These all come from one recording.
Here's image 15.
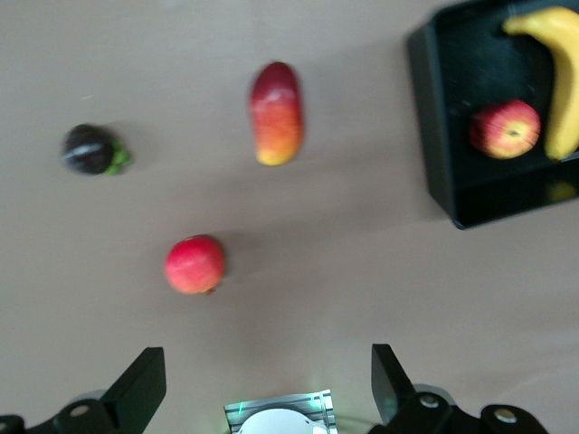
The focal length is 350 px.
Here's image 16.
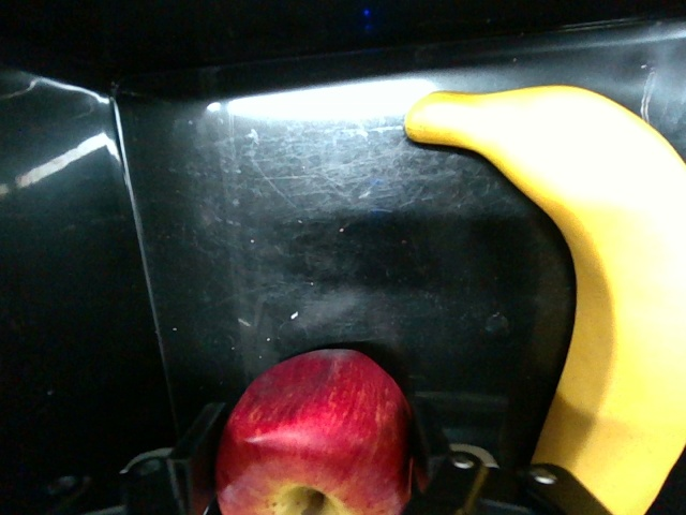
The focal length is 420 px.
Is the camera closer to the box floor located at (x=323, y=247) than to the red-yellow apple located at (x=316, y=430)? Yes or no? No.
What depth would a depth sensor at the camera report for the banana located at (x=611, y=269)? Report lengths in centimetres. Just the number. 13.3
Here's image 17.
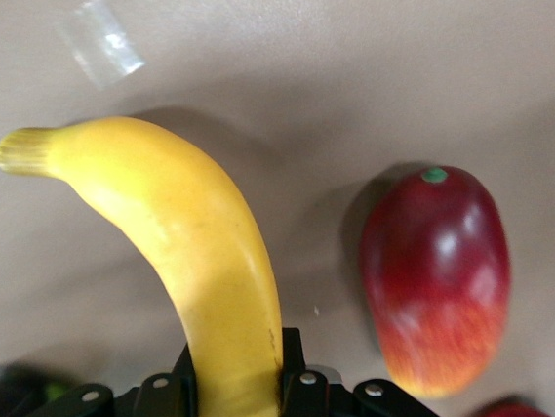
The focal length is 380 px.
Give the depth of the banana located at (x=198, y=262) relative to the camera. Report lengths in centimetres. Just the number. 11.2
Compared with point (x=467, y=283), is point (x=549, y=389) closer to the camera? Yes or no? No.
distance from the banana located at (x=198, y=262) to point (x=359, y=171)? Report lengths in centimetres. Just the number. 10.2
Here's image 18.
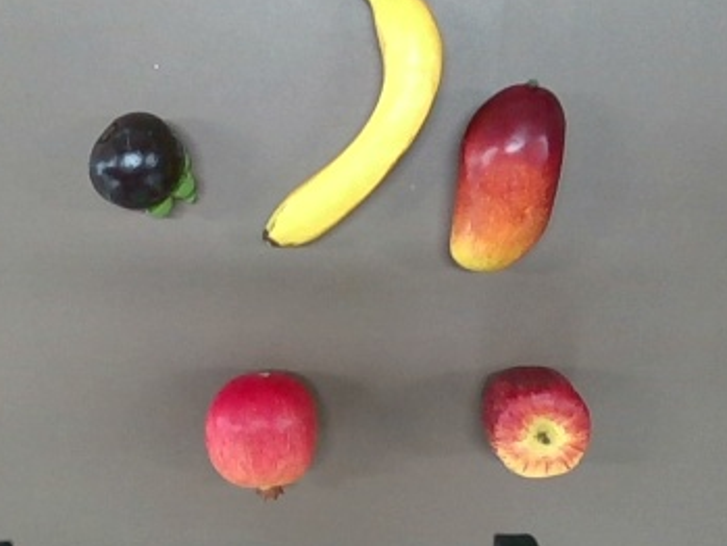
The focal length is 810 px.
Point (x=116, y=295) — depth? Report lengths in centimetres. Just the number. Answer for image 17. 19.8
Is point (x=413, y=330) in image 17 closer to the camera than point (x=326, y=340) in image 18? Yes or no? Yes.
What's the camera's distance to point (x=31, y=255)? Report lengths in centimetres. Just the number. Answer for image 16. 13.2
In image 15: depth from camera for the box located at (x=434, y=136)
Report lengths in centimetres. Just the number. 41.1
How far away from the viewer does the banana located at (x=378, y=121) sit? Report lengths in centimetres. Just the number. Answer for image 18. 50.8
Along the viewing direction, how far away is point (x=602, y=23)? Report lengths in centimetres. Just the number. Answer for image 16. 14.0
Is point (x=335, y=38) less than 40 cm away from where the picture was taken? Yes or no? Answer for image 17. Yes.
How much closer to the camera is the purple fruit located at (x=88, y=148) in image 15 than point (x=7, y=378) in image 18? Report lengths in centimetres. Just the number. 16.7
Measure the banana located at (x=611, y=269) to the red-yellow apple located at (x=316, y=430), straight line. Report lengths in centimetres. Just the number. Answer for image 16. 10.6
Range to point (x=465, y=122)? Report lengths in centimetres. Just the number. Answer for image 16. 13.8
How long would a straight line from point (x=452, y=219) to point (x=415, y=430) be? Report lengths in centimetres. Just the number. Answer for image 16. 8.0
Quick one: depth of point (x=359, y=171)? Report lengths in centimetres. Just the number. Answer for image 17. 18.4
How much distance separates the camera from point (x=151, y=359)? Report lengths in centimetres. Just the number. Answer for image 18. 57.5
